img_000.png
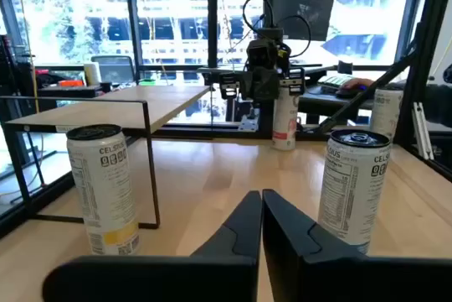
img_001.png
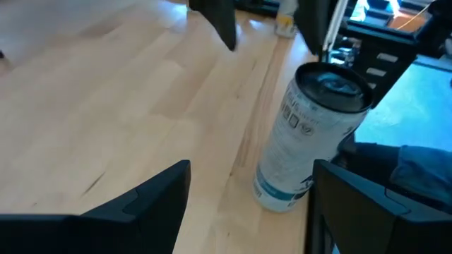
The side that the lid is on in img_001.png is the right.
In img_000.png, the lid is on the left.
